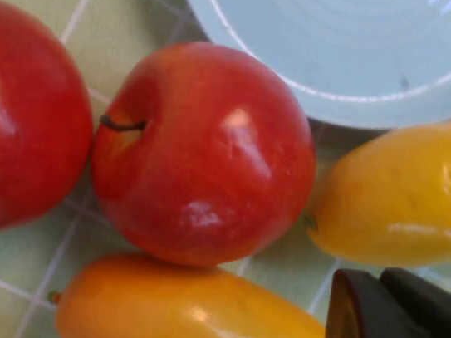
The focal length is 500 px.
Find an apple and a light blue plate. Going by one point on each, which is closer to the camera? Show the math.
Apple: pixel (204, 159), depth ≈ 15.5 cm
Light blue plate: pixel (363, 61), depth ≈ 22.3 cm
Compare the depths: 15.5 < 22.3
Closer to the camera: apple
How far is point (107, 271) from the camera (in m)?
0.19
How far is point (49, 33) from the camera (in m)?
0.17
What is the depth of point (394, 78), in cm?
22.3
